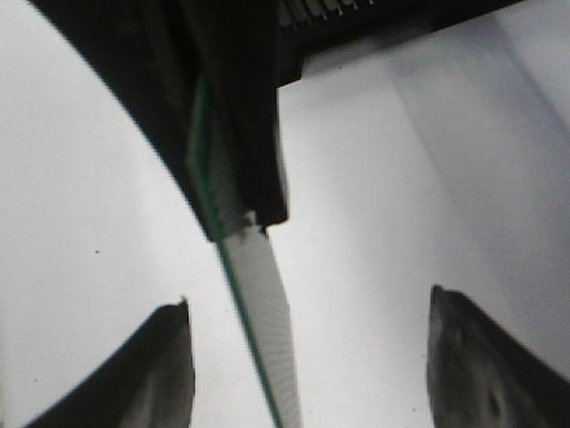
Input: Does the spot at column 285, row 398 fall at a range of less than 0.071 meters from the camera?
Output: no
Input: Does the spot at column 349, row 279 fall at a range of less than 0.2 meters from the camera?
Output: no
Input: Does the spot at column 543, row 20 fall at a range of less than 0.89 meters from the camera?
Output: yes
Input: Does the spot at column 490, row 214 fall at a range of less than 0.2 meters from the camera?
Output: no
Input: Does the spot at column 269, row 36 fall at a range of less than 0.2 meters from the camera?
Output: yes
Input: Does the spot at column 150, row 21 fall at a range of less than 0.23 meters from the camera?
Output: yes
